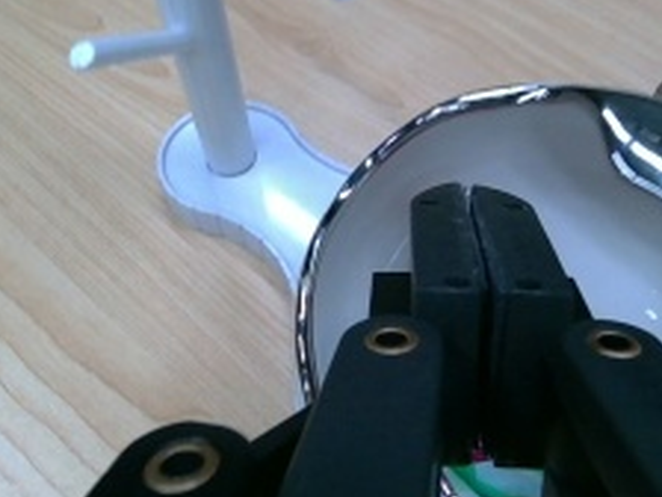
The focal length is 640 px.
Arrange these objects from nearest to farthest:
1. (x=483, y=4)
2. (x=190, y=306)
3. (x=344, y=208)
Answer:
(x=344, y=208), (x=190, y=306), (x=483, y=4)

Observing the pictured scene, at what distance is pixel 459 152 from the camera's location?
0.166 m

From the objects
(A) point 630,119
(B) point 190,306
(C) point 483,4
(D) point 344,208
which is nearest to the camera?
(A) point 630,119

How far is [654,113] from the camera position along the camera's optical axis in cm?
13.3

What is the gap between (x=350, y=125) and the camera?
29.0cm

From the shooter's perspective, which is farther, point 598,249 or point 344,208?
point 598,249

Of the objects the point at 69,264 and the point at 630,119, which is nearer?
the point at 630,119

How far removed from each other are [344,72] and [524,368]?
247mm

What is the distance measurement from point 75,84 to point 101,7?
53 mm

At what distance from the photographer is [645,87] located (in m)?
0.290

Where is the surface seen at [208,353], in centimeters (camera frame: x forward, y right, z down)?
(23.9, -4.3, 3.7)

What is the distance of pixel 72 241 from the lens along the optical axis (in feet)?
0.875

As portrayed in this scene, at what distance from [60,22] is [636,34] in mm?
289

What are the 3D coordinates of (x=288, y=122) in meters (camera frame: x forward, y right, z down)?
(0.272, -0.017, -0.053)

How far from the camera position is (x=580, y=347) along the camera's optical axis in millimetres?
69

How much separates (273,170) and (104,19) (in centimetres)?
13.9

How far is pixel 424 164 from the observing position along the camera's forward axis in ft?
0.544

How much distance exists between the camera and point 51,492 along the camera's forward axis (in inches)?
8.70

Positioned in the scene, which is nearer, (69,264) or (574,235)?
(574,235)

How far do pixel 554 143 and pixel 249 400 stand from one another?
13.6 centimetres

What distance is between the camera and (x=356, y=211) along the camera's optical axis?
16.3cm

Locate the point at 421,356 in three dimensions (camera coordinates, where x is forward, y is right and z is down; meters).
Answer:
(0.070, 0.010, 0.012)
